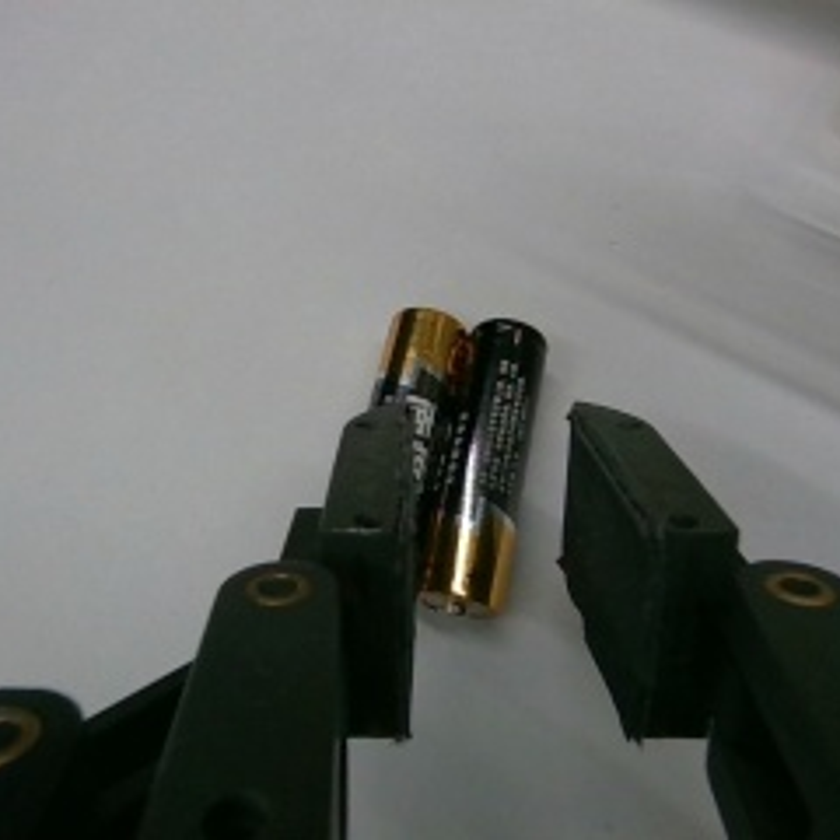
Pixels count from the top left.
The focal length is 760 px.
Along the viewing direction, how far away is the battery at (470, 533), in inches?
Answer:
roughly 4.7 inches
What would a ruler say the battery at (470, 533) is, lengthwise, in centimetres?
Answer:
roughly 5.1 centimetres
